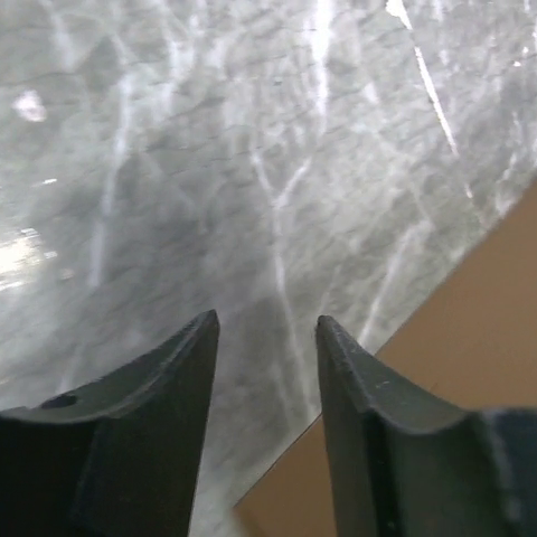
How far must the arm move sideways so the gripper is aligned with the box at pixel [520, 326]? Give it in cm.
Roughly 10.5 centimeters to the right for the box at pixel [520, 326].

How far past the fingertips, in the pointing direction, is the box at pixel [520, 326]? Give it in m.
0.018 meters along the approach axis.

